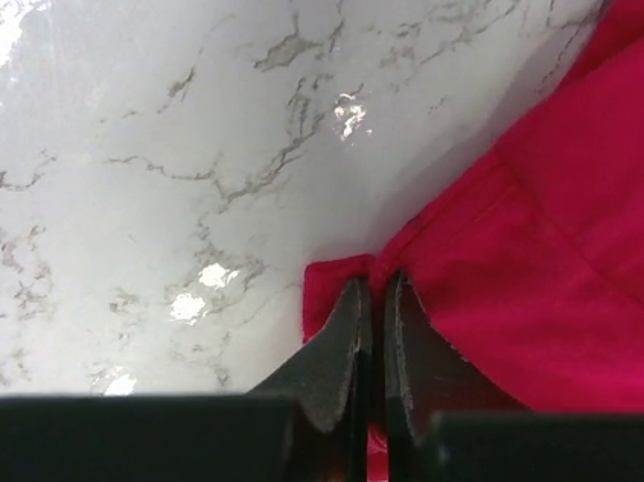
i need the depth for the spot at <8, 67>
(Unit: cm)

11 cm

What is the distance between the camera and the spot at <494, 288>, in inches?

6 in

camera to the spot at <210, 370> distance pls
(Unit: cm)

16 cm

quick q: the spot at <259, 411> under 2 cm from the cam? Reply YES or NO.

NO

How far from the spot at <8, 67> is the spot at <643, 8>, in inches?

5 in

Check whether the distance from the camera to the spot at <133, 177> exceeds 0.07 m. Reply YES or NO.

YES

